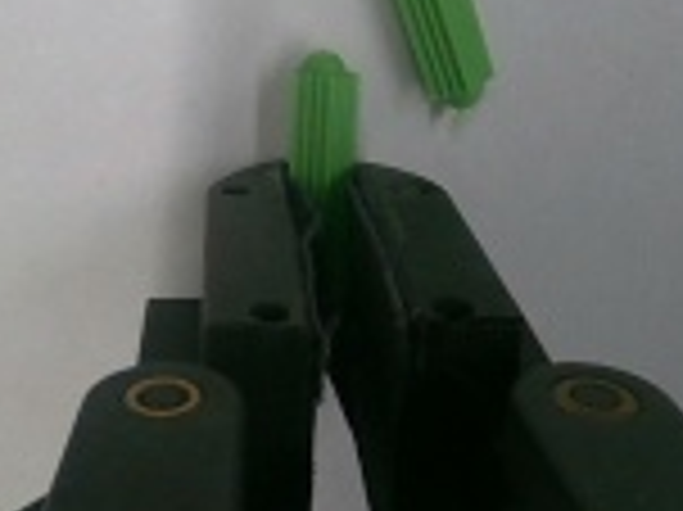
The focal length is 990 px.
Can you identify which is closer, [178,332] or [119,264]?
[178,332]

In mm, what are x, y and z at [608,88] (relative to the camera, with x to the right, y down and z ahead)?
(29, -18, 111)

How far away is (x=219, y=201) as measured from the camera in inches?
3.54

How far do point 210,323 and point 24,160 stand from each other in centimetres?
4.2

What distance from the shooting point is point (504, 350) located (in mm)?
77

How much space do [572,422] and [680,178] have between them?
5.4 cm

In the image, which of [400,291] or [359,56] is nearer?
[400,291]

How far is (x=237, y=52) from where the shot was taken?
104mm

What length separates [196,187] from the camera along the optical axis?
10.8cm

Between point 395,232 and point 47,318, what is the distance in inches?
1.83

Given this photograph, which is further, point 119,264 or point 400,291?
point 119,264

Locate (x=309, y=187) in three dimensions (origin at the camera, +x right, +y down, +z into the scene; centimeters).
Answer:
(-0.3, -0.7, 9.8)

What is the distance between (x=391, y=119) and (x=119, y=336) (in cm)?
3.9

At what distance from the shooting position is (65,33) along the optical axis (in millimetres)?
100

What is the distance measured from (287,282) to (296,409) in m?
0.010

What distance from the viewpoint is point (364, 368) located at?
87 millimetres

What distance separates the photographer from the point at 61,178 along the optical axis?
10.5cm

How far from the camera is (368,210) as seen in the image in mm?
89

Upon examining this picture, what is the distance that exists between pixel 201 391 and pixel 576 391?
28mm

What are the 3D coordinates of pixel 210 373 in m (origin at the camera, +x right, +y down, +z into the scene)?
(-0.010, 0.009, 0.071)

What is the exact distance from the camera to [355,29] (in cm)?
10.5
